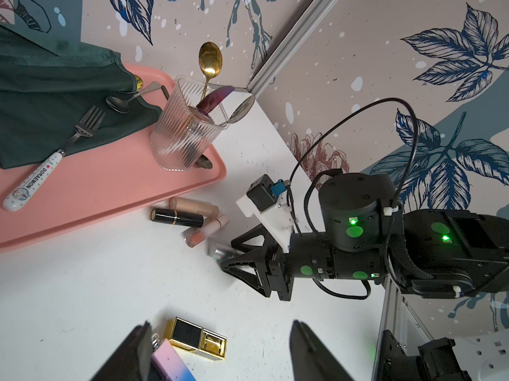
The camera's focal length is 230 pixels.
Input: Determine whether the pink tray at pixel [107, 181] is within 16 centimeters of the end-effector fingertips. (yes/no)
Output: No
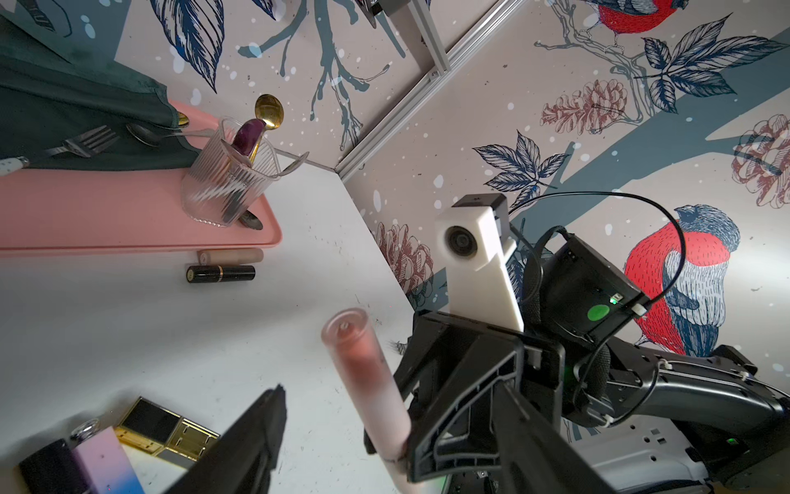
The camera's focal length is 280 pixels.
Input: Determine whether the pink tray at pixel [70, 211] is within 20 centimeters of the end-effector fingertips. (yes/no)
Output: No
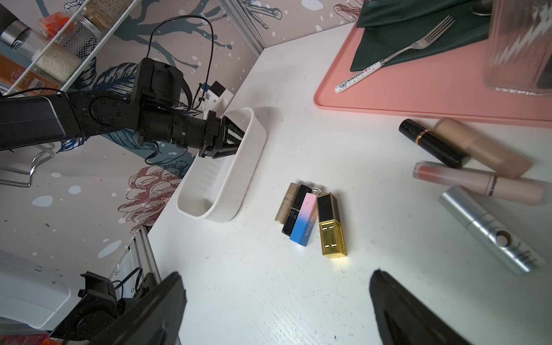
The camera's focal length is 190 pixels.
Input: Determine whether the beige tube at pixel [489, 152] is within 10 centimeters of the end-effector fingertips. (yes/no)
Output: No
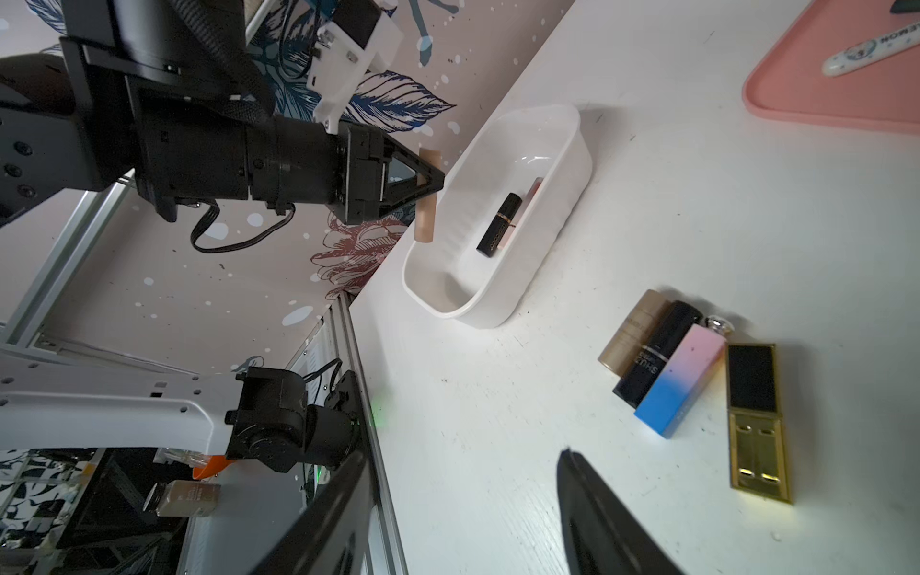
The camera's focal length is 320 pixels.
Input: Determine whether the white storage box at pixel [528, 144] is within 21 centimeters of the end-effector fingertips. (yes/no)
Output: No
